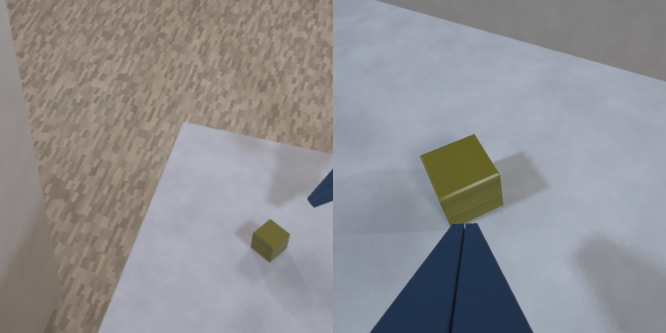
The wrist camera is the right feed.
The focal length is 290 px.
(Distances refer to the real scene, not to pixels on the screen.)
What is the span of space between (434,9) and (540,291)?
2.755ft

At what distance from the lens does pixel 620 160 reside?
218 millimetres

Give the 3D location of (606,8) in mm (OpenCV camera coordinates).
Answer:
(203, -300, 554)

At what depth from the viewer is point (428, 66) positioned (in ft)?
1.011

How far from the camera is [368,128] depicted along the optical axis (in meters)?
0.257

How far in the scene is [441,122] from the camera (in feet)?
0.837

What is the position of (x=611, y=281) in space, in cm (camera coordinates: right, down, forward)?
(6.4, 6.6, 16.7)

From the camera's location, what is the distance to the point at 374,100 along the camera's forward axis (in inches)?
11.02

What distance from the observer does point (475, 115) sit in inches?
10.16

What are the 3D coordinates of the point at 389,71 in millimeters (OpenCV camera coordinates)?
(-117, -101, 308)

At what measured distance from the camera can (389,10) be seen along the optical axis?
396 millimetres

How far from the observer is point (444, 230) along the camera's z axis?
19.2cm

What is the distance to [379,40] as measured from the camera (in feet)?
1.145

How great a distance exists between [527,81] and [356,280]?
0.717 feet

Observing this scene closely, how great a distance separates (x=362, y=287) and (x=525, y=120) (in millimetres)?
172
